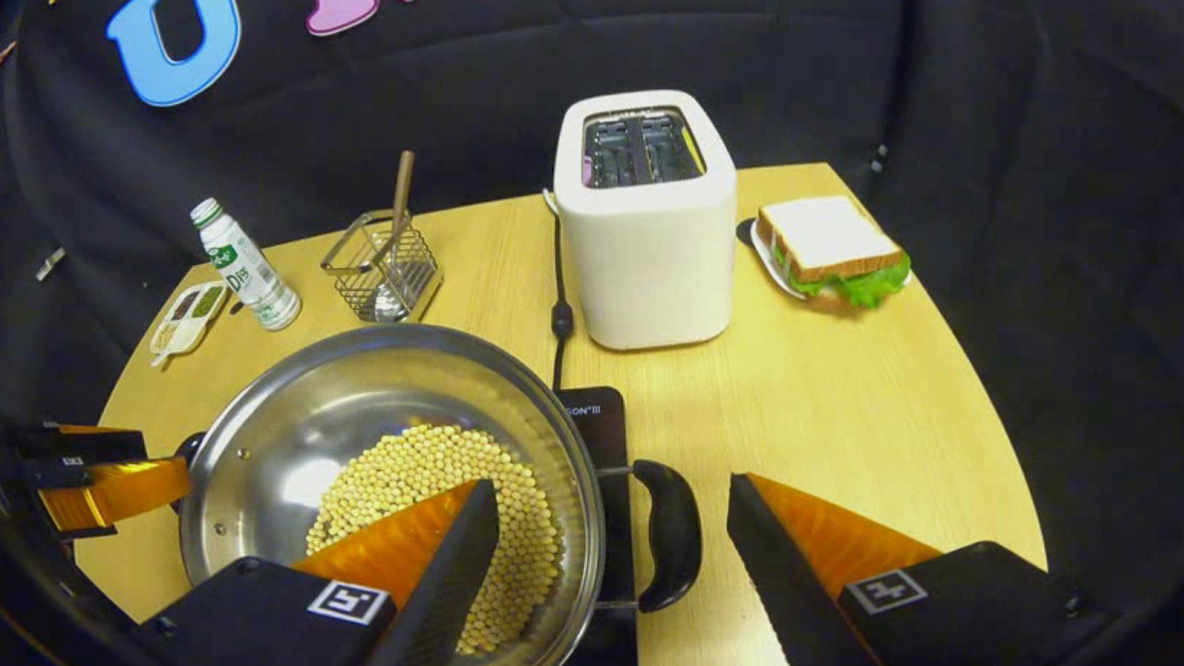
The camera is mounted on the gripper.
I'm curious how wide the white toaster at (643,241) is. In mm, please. For the white toaster at (643,241), the width is 113 millimetres.
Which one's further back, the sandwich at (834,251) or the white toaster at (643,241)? For the sandwich at (834,251) versus the white toaster at (643,241), the deeper object is the sandwich.
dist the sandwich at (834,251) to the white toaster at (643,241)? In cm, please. A string stretched from the sandwich at (834,251) to the white toaster at (643,241) would measure 18.1 centimetres.
